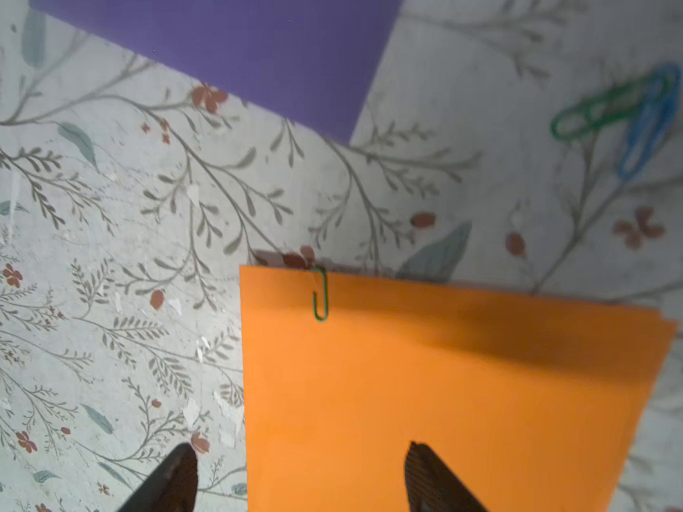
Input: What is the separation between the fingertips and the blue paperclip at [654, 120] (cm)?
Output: roughly 13.6 cm
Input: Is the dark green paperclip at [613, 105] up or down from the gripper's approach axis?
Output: up
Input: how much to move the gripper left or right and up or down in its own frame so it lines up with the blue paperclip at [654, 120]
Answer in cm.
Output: 9.9 cm right / 8.5 cm up
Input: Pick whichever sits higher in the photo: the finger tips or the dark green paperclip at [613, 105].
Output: the dark green paperclip at [613, 105]
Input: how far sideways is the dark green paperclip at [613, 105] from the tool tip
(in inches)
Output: 3.5 in right
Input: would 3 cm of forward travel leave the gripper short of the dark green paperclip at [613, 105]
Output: yes
